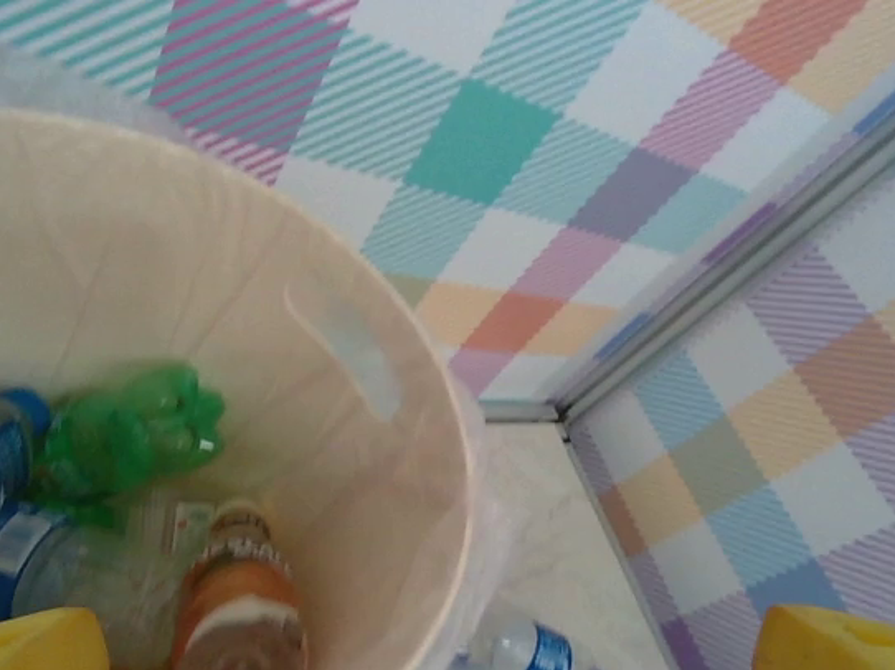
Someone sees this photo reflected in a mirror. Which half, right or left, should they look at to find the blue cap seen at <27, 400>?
Right

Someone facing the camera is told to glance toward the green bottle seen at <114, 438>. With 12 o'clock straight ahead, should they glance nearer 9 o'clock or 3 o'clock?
3 o'clock

